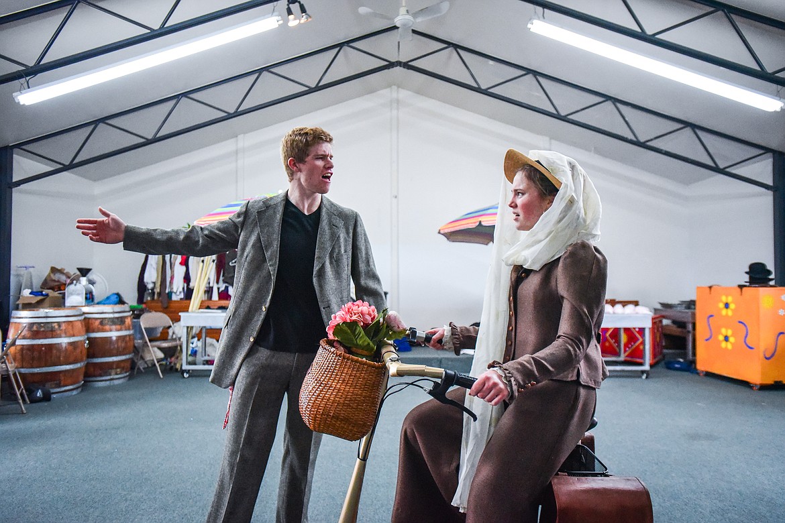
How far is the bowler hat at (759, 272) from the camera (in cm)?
573.4
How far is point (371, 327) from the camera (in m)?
1.418
